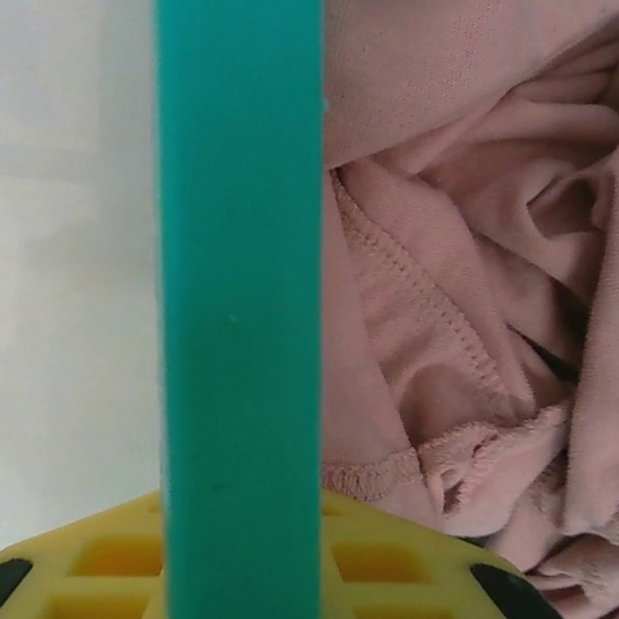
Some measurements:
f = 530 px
**Question:** Moving the teal basket seen at (239, 261) toward the dusty-pink garment seen at (460, 261): is that a move to the left or to the right in this view?
**Answer:** Right

**Question:** does moving the dusty-pink garment seen at (460, 261) to the teal basket seen at (239, 261) mean bringing it closer to the camera or farther from the camera?
**Answer:** Closer

